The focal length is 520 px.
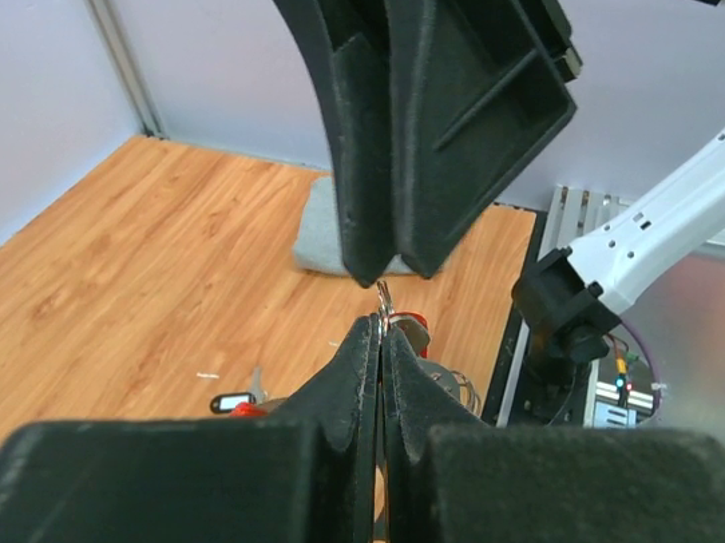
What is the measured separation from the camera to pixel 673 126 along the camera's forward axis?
2.109 feet

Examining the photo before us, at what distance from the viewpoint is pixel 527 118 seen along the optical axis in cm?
16.9

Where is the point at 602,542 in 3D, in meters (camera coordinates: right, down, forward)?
(0.014, 0.016, 0.030)

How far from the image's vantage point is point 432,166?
14.3cm

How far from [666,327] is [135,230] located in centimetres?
70.9

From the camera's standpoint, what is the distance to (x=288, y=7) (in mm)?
182

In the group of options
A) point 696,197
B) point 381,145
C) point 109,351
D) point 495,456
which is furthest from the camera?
point 109,351

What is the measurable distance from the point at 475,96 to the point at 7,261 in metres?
0.79

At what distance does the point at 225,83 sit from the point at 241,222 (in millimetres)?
258

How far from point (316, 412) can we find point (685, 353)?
23.48 inches

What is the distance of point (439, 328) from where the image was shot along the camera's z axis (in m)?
0.60

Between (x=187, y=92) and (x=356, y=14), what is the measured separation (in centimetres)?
80.4

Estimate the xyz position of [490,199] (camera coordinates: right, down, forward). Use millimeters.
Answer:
(39, -22, 156)

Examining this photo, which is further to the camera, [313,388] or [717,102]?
[717,102]

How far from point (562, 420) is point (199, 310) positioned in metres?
0.43

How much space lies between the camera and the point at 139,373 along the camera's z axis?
0.59m

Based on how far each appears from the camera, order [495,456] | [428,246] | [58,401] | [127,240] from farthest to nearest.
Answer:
1. [127,240]
2. [58,401]
3. [428,246]
4. [495,456]

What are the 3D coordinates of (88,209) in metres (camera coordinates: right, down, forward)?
(-0.415, -0.094, 0.804)

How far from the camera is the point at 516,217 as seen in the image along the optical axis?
0.72 m

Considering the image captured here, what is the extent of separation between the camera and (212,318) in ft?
2.10

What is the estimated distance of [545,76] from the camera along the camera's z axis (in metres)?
0.16

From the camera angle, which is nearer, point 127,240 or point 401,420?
point 401,420

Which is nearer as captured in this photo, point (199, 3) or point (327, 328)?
point (327, 328)
